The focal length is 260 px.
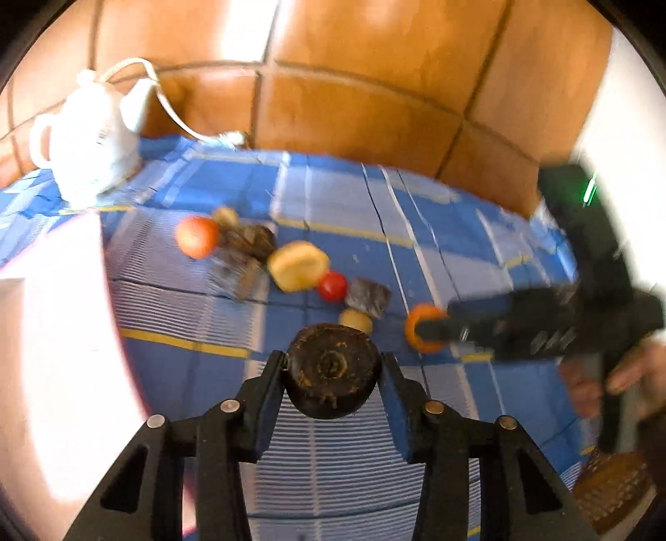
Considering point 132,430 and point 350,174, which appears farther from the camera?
point 350,174

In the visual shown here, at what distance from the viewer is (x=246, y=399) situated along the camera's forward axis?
7.7cm

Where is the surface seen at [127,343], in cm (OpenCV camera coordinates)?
(-14.7, 3.8, 13.9)

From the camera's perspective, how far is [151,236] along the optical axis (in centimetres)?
20.6

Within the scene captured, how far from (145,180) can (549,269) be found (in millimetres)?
747

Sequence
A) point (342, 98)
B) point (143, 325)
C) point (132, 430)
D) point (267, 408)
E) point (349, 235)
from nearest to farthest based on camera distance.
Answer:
point (267, 408), point (132, 430), point (143, 325), point (349, 235), point (342, 98)

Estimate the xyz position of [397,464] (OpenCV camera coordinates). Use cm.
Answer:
(4.4, 11.5, 13.7)

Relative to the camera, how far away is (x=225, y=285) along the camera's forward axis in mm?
172

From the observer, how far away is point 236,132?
0.362 m

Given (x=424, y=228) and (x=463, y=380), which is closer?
(x=463, y=380)

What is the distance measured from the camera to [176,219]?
22.8cm

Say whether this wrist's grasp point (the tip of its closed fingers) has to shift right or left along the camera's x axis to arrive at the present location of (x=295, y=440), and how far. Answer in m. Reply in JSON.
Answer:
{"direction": "left", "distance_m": 0.022}

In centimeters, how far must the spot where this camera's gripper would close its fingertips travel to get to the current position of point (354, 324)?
5.9

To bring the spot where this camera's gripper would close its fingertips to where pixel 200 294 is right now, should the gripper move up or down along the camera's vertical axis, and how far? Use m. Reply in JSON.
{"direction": "up", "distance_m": 0.032}

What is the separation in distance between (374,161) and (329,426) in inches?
18.35

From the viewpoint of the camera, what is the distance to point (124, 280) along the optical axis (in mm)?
168

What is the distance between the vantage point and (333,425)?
148mm

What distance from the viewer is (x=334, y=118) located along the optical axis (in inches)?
14.98

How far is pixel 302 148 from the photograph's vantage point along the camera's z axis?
421 millimetres

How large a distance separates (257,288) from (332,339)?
116mm

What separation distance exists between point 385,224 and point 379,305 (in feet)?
0.517

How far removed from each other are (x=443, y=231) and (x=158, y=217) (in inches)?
14.60

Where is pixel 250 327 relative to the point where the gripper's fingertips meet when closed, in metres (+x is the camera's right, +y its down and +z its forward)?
(-0.059, -0.008, 0.050)

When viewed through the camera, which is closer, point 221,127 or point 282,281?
point 282,281

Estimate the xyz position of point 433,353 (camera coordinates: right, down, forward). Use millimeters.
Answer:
(87, 55, 204)

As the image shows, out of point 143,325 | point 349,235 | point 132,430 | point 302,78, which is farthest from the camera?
point 302,78

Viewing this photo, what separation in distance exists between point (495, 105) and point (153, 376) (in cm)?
66.5
